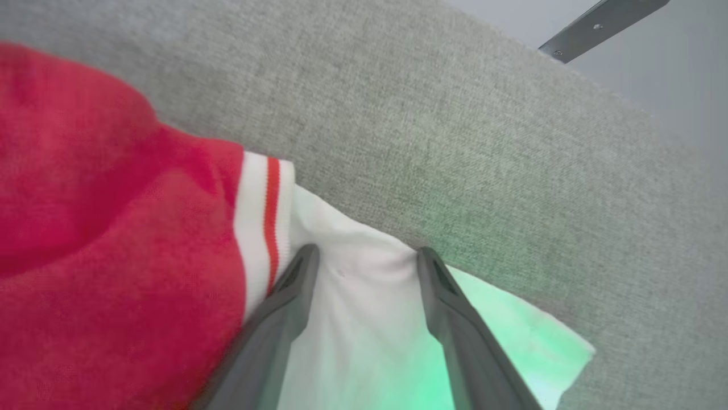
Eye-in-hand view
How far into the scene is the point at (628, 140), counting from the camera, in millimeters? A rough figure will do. 133 mm
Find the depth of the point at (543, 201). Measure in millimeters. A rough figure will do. 118 mm
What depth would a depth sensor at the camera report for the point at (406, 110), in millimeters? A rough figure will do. 108 mm
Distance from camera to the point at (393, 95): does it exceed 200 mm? No
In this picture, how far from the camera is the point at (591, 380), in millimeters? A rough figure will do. 118 mm
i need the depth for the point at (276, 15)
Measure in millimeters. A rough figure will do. 101 mm
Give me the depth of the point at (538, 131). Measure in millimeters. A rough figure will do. 121 mm
